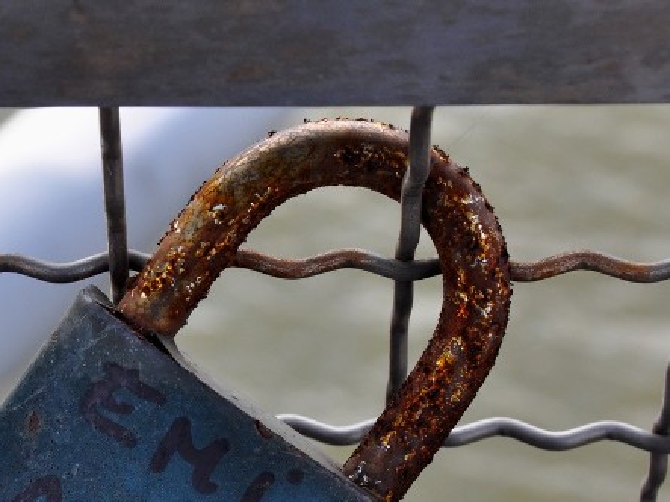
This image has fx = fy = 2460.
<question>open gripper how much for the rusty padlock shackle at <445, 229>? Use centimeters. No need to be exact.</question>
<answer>The rusty padlock shackle at <445, 229> measures 4 centimeters across.</answer>
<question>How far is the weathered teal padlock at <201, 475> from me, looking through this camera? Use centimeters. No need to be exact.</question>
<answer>The estimated depth of the weathered teal padlock at <201, 475> from the camera is 31 centimeters.</answer>
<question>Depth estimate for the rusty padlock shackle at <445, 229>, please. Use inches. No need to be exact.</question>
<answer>The estimated depth of the rusty padlock shackle at <445, 229> from the camera is 12 inches.</answer>
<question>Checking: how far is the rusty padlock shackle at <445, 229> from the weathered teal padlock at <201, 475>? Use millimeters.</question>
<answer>Measured in 3D, the distance from the rusty padlock shackle at <445, 229> to the weathered teal padlock at <201, 475> is 43 millimeters.</answer>
